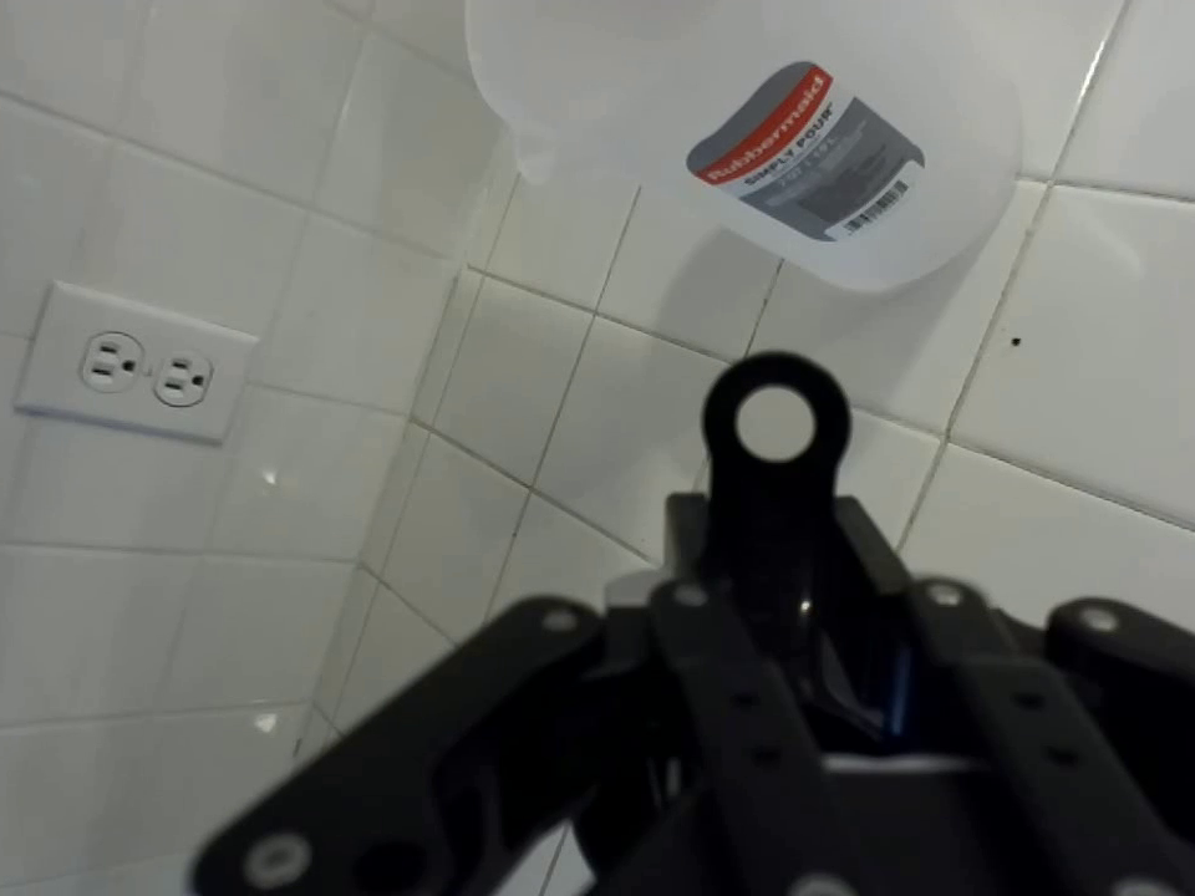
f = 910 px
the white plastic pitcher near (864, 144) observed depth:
304 mm
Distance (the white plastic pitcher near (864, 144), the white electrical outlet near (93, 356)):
408 mm
